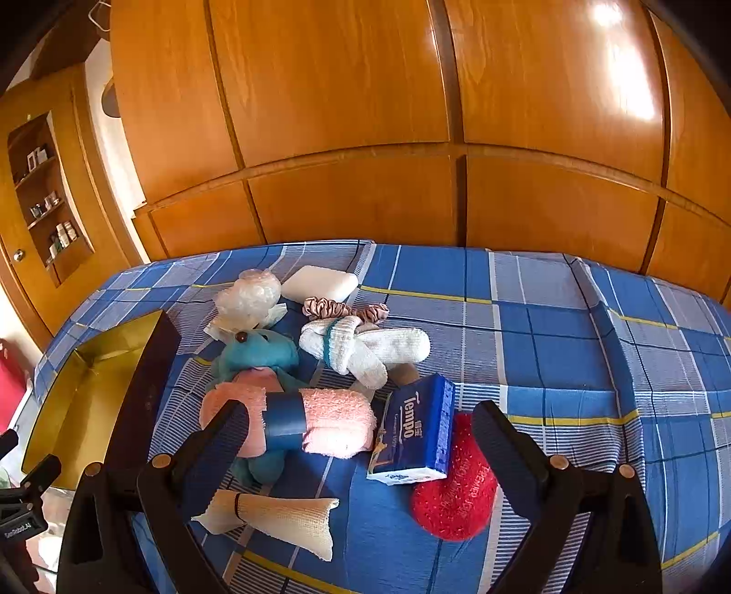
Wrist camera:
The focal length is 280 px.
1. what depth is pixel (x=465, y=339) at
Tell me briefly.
Estimated at 10.7 inches.
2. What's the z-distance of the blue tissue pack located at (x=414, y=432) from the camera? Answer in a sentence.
I'd say 6.4 inches.
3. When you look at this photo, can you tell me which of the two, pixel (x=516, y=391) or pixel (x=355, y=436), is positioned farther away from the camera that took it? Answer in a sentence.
It's pixel (x=516, y=391).
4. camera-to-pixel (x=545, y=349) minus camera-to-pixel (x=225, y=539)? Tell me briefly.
Close to 3.9 inches.
